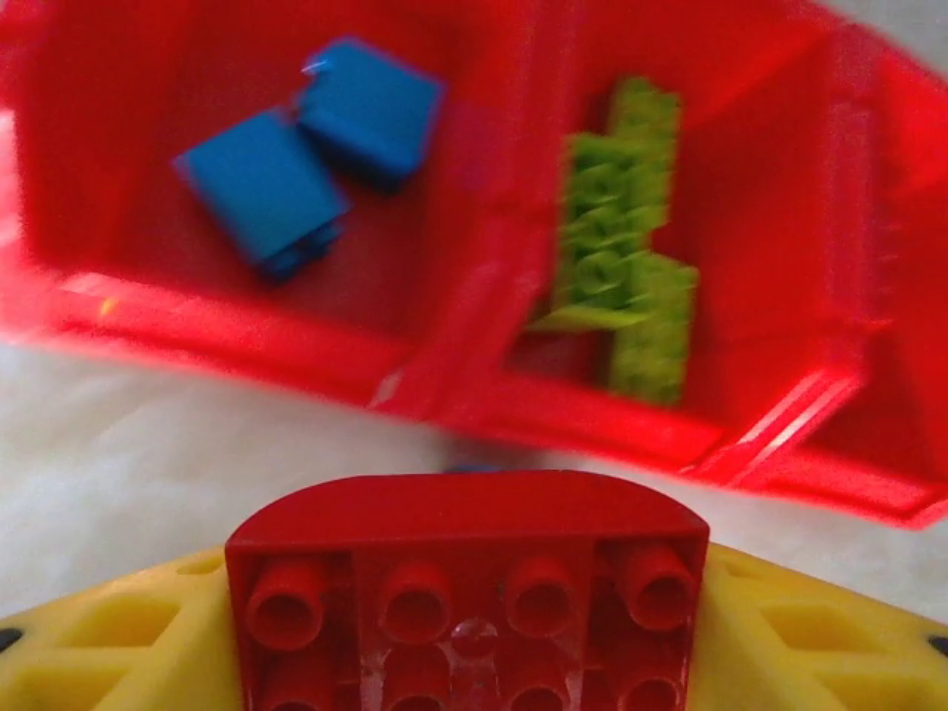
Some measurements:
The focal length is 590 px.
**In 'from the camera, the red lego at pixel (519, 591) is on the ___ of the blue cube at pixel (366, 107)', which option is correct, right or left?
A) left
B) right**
B)

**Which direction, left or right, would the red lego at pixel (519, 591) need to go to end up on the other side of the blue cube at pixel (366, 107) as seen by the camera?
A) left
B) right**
A)

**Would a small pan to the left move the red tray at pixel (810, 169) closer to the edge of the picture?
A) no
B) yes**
B)

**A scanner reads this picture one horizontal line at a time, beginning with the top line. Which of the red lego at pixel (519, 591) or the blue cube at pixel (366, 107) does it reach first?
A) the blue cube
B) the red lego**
A)

